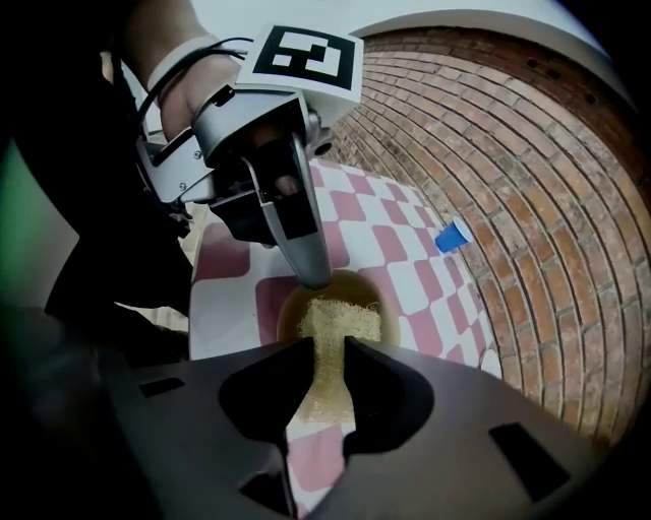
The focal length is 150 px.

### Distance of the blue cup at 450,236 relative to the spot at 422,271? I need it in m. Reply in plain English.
Looks like 0.140m.

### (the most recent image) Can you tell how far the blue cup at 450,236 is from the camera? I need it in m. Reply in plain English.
It's about 0.318m away.

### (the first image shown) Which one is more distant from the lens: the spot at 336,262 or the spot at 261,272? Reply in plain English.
The spot at 336,262 is further.

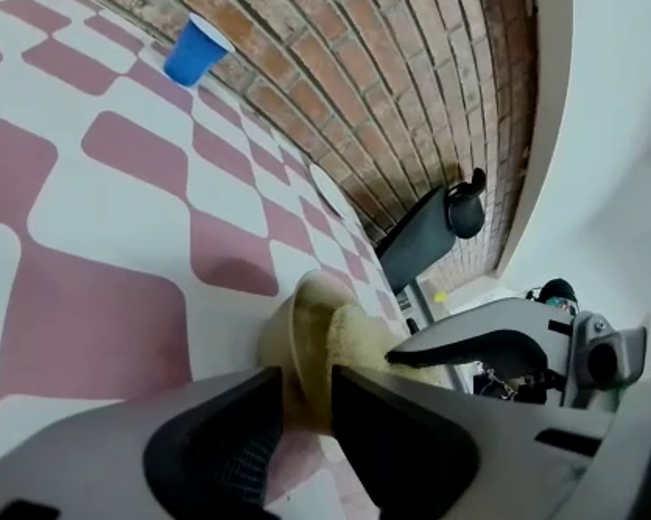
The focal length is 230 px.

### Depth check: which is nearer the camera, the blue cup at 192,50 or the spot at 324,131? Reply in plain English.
The blue cup at 192,50 is closer.

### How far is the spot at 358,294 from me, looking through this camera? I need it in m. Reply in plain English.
The depth is 0.379m.

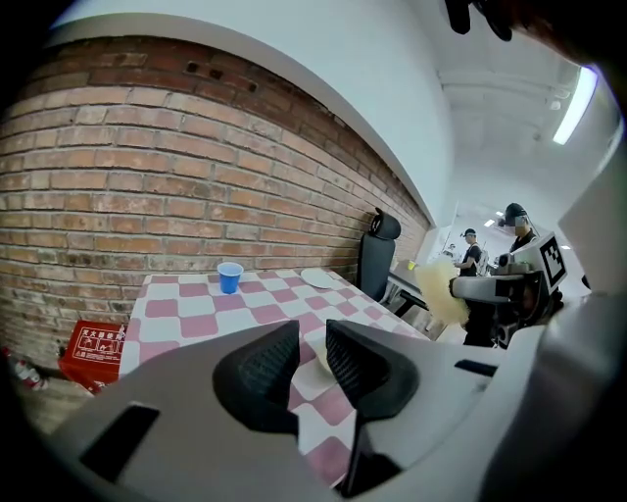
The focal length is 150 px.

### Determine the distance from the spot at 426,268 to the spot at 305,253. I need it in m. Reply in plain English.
The distance is about 0.590m.

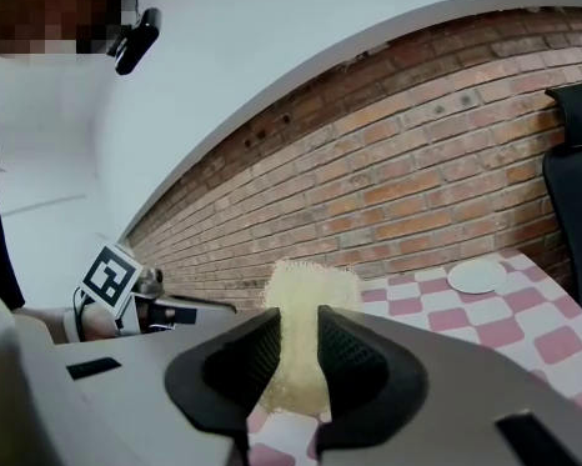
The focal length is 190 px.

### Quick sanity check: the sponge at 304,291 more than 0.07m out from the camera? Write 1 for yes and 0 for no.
1

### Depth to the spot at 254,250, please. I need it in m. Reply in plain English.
The depth is 0.890m.

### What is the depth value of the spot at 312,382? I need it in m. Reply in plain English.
Somewhere near 0.101m.

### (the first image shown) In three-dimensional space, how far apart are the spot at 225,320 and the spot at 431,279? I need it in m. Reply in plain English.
About 0.364m.

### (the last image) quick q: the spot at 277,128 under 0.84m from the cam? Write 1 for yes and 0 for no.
1

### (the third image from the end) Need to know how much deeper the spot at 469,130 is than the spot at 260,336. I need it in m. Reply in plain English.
Estimated 0.480m.

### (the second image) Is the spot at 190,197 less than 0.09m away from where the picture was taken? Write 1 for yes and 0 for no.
0

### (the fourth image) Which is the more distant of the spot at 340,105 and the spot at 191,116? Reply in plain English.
The spot at 191,116 sits farther back.

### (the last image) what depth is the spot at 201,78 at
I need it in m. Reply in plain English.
Around 0.568m.

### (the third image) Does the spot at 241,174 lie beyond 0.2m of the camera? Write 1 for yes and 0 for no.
1

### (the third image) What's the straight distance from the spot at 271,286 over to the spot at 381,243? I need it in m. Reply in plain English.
About 0.765m apart.

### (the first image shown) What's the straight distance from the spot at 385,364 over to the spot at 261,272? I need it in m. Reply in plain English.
That's roughly 0.171m.

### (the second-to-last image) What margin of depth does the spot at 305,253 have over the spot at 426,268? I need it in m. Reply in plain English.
0.556m farther.

